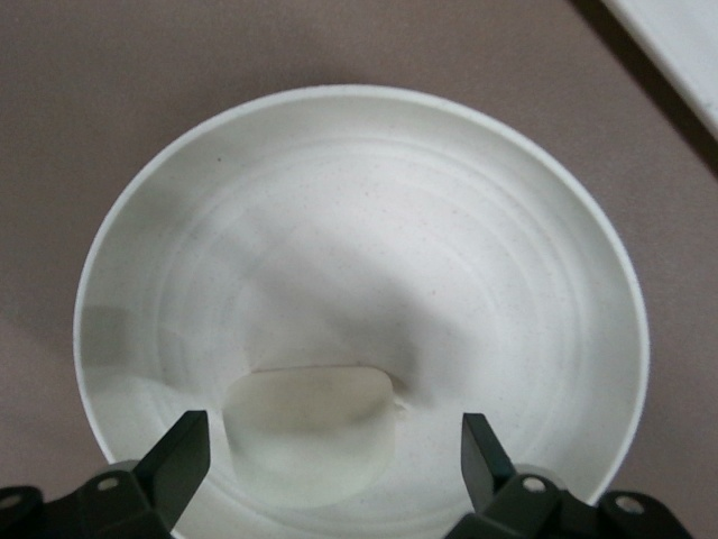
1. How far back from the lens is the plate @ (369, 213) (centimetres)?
15.7 centimetres
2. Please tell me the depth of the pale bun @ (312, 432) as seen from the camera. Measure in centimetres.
15.7 centimetres
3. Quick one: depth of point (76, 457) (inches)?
7.9 inches
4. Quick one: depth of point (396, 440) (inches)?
7.2 inches
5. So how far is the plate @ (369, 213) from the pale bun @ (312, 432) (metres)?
0.082 metres
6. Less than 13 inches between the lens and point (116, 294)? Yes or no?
yes
